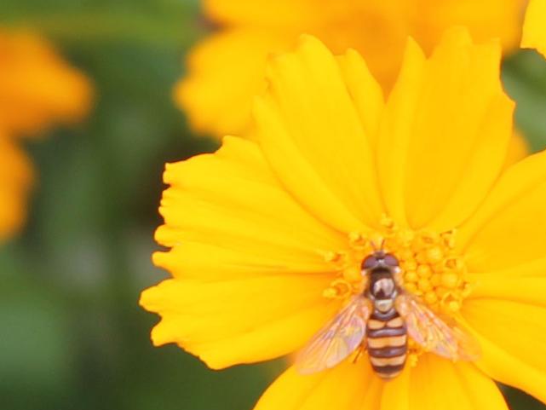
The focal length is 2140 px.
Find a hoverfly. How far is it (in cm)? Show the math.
Position in the image: (384, 326)
Edge pixels: (299, 352), (468, 335)
Apparent span = sqrt((468 - 299)**2 + (352 - 335)**2) = 170 px
True span ~ 1.2 cm
Distance from the camera = focal length * true span / apparent span = 2140 * 1.2 / 170 = 15.1 cm
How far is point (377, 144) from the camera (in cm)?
15.3
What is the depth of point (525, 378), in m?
0.15
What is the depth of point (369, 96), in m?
0.15
